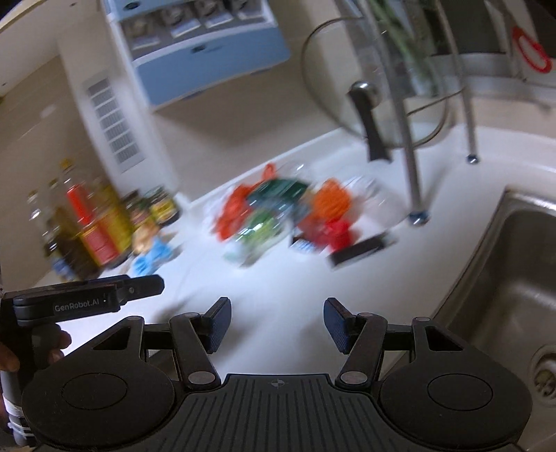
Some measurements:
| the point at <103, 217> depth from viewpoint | 20.2 inches |
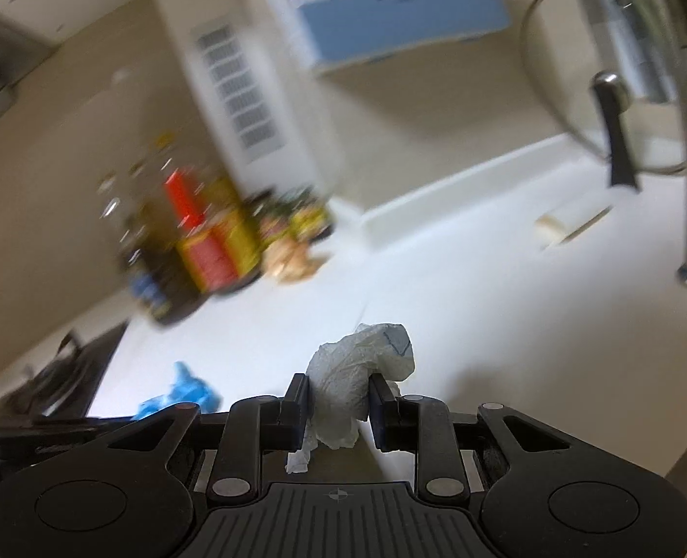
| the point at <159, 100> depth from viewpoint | 26.5 inches |
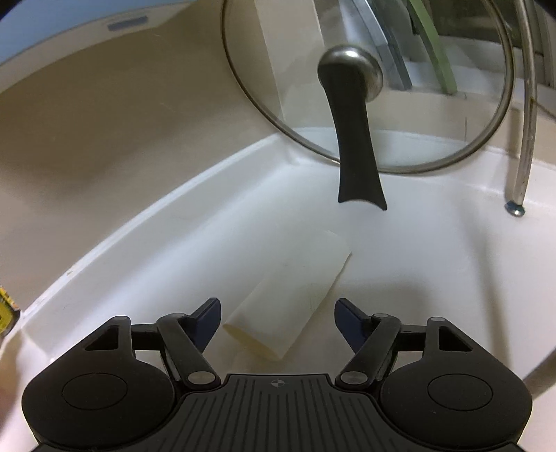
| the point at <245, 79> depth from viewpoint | 12.8 inches |
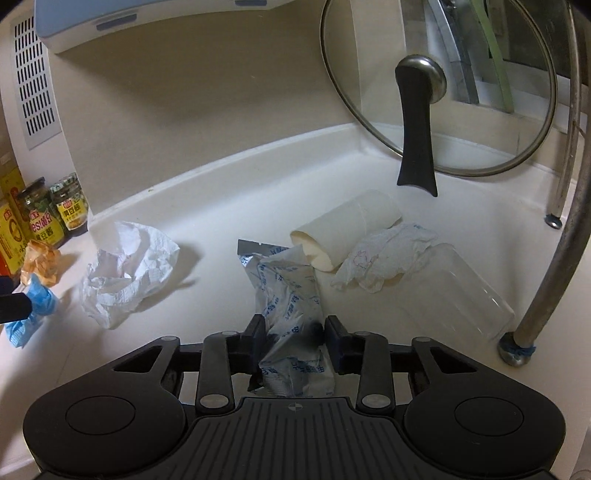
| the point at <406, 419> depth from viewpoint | 1.9 inches |
